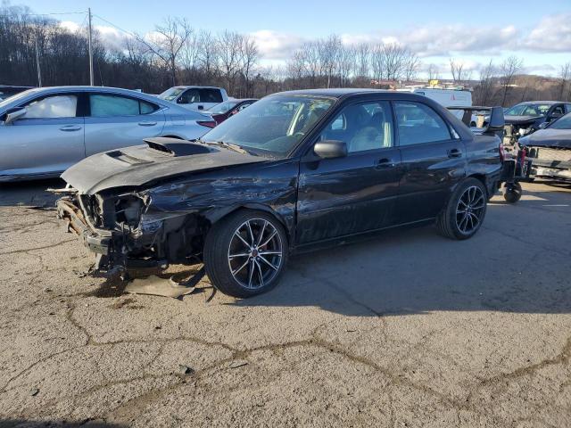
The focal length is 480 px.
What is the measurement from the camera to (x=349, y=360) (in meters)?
3.17

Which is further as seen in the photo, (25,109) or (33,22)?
(33,22)

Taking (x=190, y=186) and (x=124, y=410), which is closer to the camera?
(x=124, y=410)

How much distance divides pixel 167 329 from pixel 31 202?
4.61 metres

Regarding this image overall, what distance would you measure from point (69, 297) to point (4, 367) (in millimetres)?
1029

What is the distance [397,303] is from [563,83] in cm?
4836

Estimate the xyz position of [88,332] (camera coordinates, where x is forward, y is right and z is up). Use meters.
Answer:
(3.42, -1.39, -0.84)

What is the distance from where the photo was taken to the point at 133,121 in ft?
26.6

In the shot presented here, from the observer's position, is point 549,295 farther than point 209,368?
Yes

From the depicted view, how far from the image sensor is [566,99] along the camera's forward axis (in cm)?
4316

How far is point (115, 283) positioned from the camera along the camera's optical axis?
13.9 ft

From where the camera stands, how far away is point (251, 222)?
395 cm

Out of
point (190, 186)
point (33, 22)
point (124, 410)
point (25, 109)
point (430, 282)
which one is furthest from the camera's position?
point (33, 22)

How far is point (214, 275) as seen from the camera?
3787 millimetres

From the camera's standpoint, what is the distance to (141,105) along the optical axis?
8.28 m

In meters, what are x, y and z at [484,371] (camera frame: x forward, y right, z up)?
(3.09, 1.27, -1.00)

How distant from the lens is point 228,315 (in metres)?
3.72

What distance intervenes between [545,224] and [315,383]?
525 centimetres

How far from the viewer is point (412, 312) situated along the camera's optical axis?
3.89m

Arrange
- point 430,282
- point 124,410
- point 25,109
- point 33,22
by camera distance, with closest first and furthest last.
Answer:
point 124,410
point 430,282
point 25,109
point 33,22

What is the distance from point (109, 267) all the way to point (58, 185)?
5.50 m

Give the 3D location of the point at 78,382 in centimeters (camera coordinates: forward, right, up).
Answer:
(284, -121, -99)

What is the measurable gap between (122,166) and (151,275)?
3.09 feet
